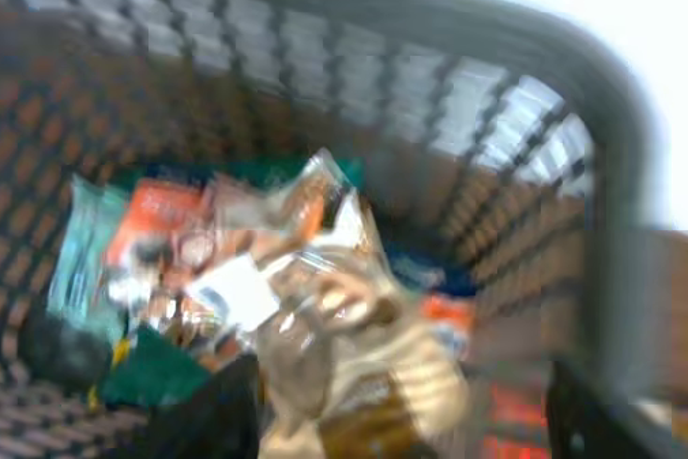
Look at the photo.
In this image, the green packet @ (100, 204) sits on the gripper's left.
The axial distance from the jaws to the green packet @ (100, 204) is 27.9 centimeters.
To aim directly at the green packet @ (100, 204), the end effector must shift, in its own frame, down.
